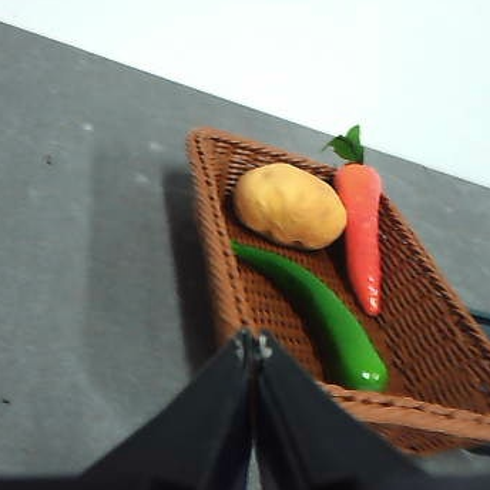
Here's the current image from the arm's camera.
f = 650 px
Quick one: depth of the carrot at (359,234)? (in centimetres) That's 50.8 cm.
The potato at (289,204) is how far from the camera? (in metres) Looks like 0.486 m.
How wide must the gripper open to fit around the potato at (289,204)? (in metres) roughly 0.062 m
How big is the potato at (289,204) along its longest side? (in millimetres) About 91 mm, I think.
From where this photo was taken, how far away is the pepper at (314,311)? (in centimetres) Approximately 42.4 cm.
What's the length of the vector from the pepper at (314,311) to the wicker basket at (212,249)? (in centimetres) It's about 8.8 cm.
